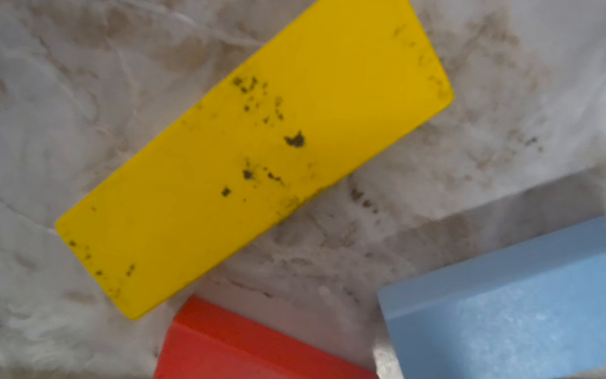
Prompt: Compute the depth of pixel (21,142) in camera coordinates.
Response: Approximately 0.094 m.

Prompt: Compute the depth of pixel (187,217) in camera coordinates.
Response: Approximately 0.079 m.

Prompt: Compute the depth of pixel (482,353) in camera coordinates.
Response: Approximately 0.081 m.

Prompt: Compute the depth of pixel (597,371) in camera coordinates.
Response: Approximately 0.096 m.

